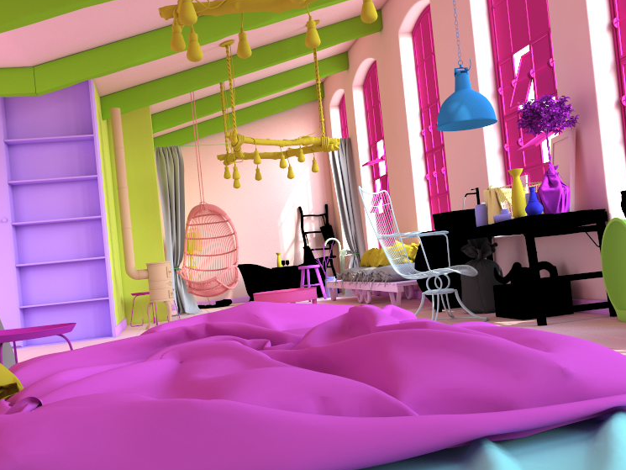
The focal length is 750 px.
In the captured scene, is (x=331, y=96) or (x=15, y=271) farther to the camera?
(x=331, y=96)

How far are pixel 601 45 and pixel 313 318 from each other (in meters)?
4.06

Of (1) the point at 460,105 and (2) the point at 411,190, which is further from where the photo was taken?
(2) the point at 411,190

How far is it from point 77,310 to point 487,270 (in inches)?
187

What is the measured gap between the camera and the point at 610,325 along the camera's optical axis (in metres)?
5.05

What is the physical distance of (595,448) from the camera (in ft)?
4.50

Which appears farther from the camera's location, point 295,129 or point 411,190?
point 295,129

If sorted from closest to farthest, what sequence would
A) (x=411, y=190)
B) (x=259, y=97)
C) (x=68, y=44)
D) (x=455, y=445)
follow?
(x=455, y=445) < (x=68, y=44) < (x=411, y=190) < (x=259, y=97)

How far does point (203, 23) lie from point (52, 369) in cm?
661

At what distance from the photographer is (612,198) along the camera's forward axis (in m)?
5.66

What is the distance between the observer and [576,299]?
20.2 ft

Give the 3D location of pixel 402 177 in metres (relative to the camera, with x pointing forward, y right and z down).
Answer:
(10.36, 1.25, -0.79)

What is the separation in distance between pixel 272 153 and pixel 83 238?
3063 millimetres

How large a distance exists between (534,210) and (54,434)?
4871mm

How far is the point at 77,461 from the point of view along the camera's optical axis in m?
1.19

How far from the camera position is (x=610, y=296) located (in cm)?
532

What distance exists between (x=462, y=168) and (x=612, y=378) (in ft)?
22.5

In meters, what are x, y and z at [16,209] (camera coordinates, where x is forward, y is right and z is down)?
(8.63, -3.42, -0.29)

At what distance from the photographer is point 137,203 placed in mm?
10813

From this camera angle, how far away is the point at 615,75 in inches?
225

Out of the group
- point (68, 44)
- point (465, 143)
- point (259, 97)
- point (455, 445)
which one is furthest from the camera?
point (259, 97)

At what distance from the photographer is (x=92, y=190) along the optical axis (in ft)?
28.9

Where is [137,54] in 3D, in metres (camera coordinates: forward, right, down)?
(7.98, -1.87, -1.92)
